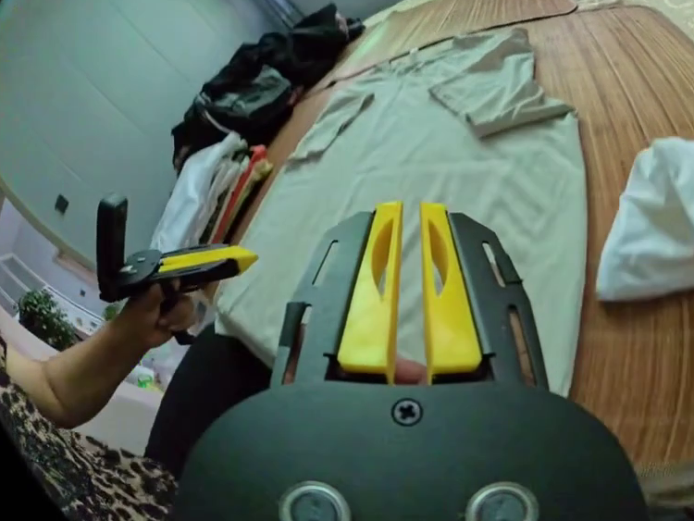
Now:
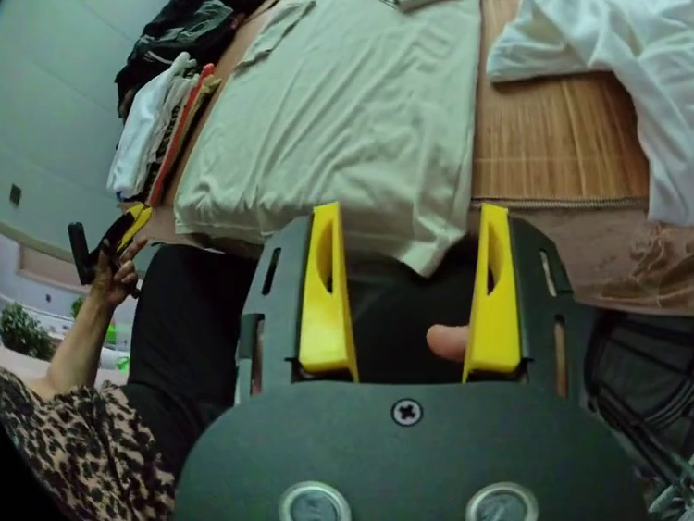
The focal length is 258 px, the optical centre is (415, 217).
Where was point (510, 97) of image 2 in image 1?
[620, 326]
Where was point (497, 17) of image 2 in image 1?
[602, 162]
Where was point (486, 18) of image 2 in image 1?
[589, 165]
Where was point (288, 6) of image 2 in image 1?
[345, 94]
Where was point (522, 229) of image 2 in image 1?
moved
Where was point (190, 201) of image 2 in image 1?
[230, 313]
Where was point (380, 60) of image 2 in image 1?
hidden
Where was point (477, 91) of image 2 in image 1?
[582, 312]
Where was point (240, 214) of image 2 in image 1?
hidden
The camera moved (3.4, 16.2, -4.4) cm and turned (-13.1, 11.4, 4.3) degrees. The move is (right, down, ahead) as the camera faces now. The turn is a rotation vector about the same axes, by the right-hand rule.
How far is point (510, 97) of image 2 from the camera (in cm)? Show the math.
In image 1: (620, 326)
Lens distortion: too large to triangulate
Depth by eye ~ 24.8 cm
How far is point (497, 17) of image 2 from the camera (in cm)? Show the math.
In image 1: (602, 162)
Lens distortion: too large to triangulate
Depth by eye ~ 30.0 cm
